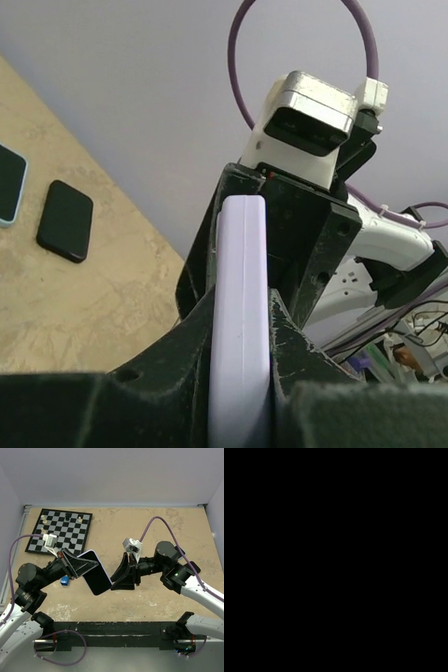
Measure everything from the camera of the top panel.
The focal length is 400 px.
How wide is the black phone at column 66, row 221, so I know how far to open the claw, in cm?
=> 7.8 cm.
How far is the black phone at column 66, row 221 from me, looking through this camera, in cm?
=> 61.3 cm.
